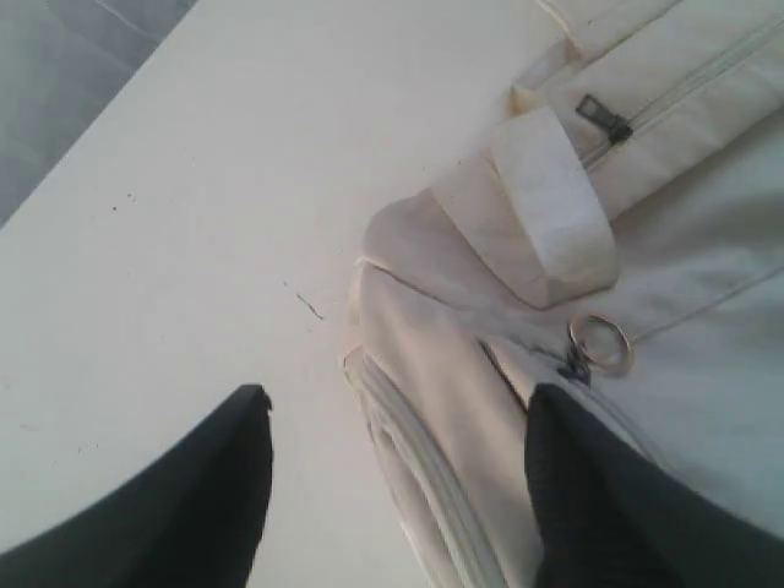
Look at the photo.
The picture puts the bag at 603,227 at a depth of 26.7 cm.
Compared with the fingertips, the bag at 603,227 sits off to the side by 9.2 cm right.
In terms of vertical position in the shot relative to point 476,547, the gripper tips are further up.
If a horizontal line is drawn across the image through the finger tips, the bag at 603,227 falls above it.
